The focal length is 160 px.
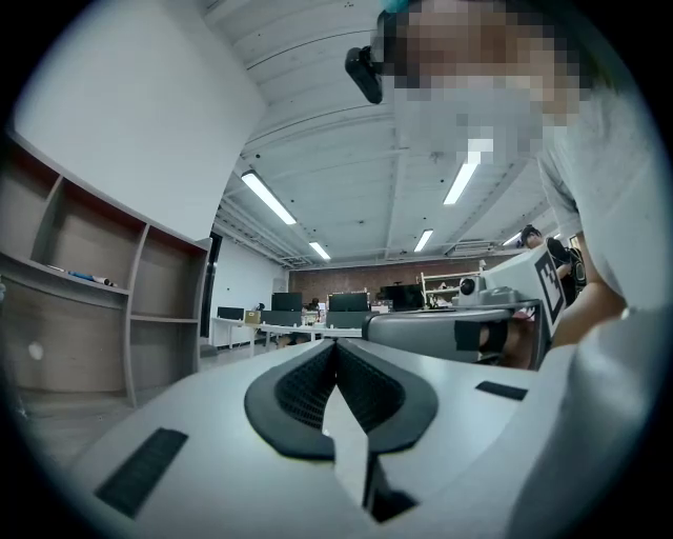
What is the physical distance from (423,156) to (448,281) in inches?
162.23

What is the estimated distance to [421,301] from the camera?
172.69 inches

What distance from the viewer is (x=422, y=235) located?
3.281 metres

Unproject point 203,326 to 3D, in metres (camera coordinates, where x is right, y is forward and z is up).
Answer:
(-2.986, 2.854, -1.348)

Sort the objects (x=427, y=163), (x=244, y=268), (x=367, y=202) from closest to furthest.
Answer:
(x=427, y=163) → (x=367, y=202) → (x=244, y=268)

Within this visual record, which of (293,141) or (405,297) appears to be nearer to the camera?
(293,141)

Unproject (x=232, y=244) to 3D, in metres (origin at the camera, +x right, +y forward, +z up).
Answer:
(-2.785, 3.853, 0.619)

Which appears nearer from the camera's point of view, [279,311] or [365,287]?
[279,311]

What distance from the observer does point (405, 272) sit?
186.81 inches

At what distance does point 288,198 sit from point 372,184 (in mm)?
1513

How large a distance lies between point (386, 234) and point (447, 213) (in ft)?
5.198

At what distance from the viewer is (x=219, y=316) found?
9.872 feet

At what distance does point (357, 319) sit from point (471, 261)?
489.9 centimetres

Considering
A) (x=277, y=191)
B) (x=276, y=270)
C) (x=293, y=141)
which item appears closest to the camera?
(x=293, y=141)

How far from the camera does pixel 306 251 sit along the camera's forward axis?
4.894 meters

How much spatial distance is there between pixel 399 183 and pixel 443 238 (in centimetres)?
311.5

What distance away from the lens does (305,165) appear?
2.033m

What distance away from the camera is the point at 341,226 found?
12.259ft

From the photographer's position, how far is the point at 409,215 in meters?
3.193

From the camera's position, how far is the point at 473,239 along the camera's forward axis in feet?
13.154

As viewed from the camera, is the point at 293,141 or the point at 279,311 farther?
the point at 279,311

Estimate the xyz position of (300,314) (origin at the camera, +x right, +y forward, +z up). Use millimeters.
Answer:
(-592, 2573, -789)

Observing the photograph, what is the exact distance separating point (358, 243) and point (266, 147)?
11.416 feet
